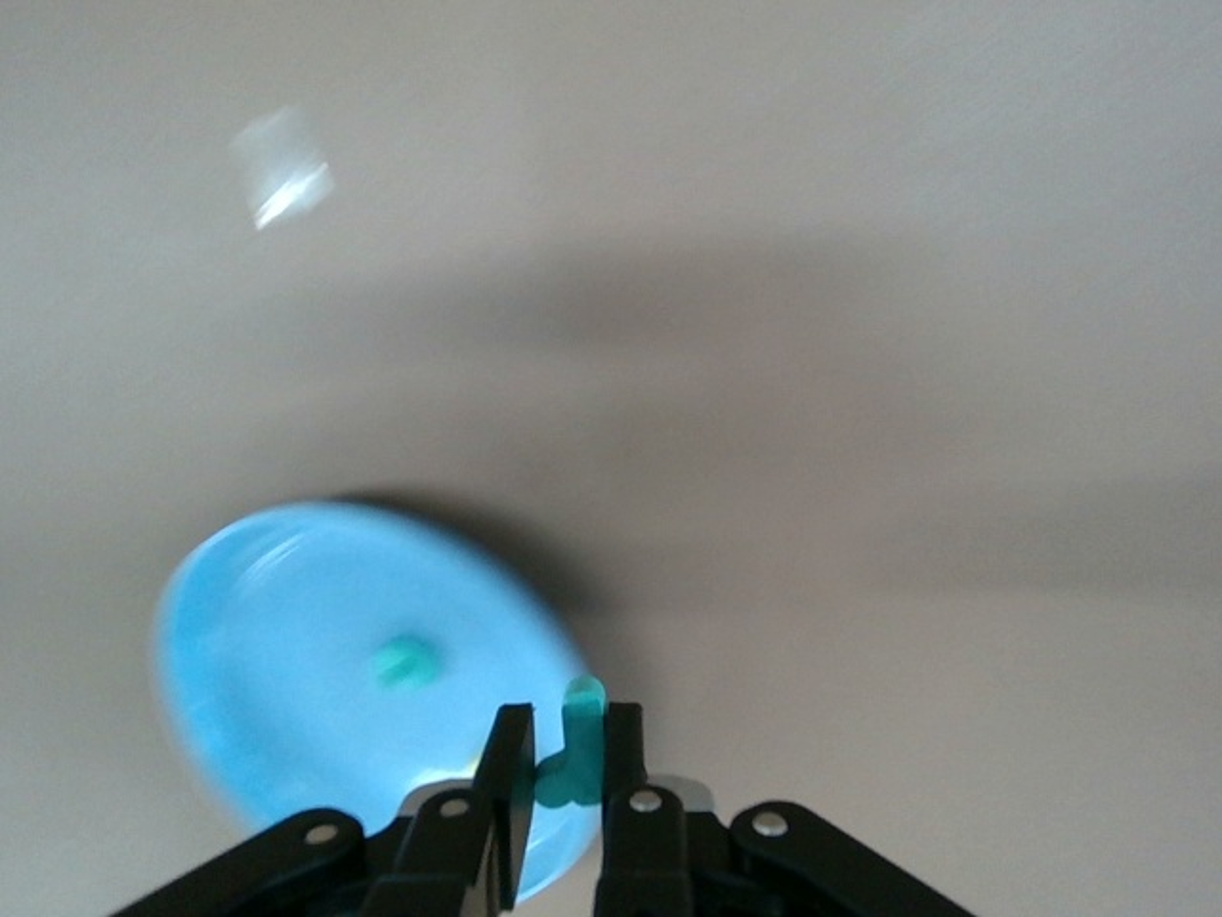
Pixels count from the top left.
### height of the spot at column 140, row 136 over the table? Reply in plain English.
It's 0 mm up.

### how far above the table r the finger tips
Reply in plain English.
The drop is 108 mm.

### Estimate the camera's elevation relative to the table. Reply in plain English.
It's 233 mm up.

